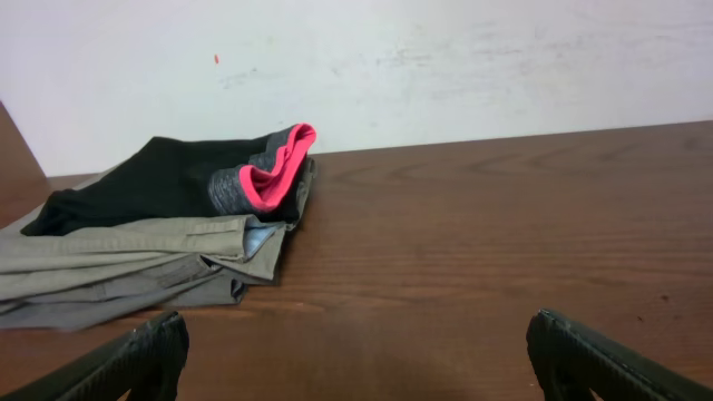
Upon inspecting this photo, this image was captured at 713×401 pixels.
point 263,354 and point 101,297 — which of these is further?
point 101,297

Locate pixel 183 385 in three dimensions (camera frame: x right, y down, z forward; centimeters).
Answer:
(-13.3, 13.9, 26.9)

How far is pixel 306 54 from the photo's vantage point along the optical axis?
54.3 centimetres

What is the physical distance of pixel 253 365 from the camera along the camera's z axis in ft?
0.916

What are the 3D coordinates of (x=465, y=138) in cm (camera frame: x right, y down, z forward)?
(18.1, -10.7, 62.1)

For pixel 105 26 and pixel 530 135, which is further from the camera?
pixel 530 135

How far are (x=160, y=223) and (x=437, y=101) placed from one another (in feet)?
1.445

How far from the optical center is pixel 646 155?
52.4cm

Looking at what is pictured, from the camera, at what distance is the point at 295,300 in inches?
13.21

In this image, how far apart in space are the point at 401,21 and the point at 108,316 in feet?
1.660

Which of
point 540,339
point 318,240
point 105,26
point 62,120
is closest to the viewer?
point 540,339

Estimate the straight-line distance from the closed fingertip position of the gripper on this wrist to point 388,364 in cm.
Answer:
19.9

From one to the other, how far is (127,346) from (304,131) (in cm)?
42.7

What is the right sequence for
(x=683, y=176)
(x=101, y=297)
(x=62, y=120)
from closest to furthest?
(x=101, y=297) → (x=683, y=176) → (x=62, y=120)

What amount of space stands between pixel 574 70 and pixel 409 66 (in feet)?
0.863

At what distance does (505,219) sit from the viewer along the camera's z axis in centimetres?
41.8

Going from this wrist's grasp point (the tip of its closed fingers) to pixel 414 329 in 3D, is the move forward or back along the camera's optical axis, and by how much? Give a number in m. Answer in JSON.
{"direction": "forward", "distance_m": 0.202}

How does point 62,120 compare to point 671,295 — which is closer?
point 671,295

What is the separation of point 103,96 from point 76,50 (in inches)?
2.71

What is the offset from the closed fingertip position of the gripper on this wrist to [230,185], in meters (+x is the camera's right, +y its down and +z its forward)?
(-0.114, -0.048, 0.224)

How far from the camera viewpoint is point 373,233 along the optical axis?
41.7cm

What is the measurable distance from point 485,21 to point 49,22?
627 mm

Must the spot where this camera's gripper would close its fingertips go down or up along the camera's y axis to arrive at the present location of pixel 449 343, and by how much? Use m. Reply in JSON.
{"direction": "down", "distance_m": 0.078}

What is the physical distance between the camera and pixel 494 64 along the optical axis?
1.834 ft

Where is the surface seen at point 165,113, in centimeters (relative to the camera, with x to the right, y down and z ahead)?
(-31.5, -14.3, 58.2)

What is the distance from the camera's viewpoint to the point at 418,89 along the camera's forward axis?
0.576 m

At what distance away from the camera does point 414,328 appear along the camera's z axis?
0.979 feet
